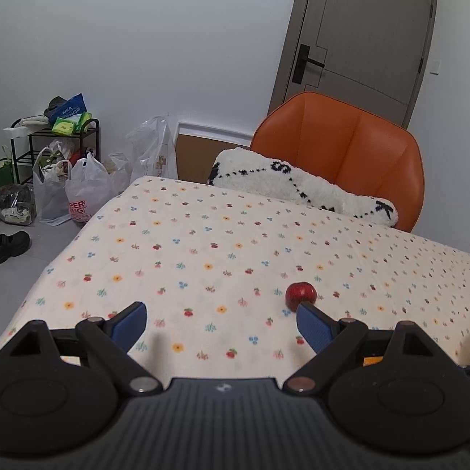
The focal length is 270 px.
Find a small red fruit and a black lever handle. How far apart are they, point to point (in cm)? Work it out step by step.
Small red fruit: at (297, 293), depth ~ 20.9 cm
Black lever handle: at (303, 49), depth ~ 114.3 cm
Difference in the image plane ~ 114.9 cm
Depth difference = 114.3 - 20.9 = 93.4 cm
Straight-line distance = sqrt(difference in the image plane**2 + depth difference**2) = sqrt(114.9**2 + 93.4**2) = 148.1 cm
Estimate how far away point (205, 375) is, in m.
0.16
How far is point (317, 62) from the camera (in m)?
1.18
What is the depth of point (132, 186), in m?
0.34
